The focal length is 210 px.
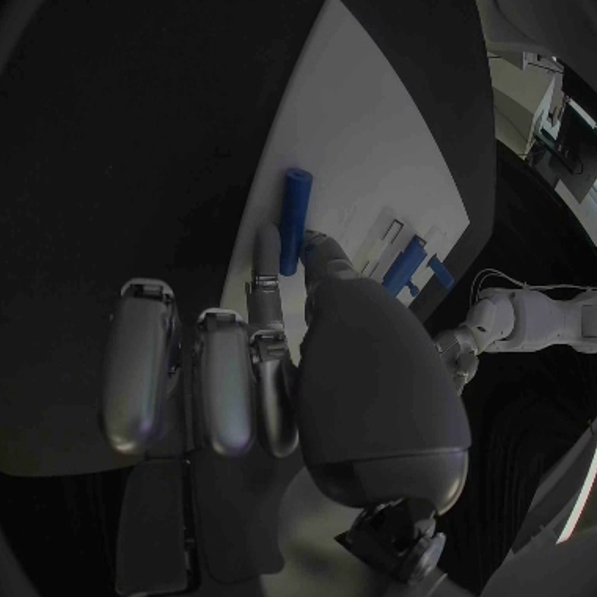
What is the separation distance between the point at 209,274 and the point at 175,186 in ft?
0.170

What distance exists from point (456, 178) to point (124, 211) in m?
0.316

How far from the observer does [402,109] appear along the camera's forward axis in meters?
0.114

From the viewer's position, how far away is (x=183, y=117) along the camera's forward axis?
7.0 centimetres

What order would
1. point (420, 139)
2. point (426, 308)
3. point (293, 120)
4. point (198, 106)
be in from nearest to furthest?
point (198, 106) < point (293, 120) < point (420, 139) < point (426, 308)

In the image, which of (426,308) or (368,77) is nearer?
(368,77)

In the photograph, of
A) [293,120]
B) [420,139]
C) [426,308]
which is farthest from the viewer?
[426,308]

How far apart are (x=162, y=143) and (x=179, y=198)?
0.95 inches

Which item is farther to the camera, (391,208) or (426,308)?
(426,308)

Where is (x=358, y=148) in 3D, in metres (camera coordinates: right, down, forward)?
(0.039, -0.077, 0.119)

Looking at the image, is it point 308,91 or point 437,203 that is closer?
point 308,91

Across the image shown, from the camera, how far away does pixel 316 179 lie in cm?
12.0

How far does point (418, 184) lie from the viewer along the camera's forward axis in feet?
0.562

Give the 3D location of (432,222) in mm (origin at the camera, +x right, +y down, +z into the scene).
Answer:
(169, -78, 229)

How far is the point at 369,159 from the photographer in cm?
12.9

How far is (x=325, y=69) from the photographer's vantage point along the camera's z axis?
8.1 centimetres

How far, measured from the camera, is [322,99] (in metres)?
0.090

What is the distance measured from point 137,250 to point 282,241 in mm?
84

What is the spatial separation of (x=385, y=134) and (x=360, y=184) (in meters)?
0.034

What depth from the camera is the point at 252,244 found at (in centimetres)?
12.5

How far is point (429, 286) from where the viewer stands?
0.412 m

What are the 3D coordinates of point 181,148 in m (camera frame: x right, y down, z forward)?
(-0.053, -0.055, 0.078)

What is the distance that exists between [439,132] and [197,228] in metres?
0.206
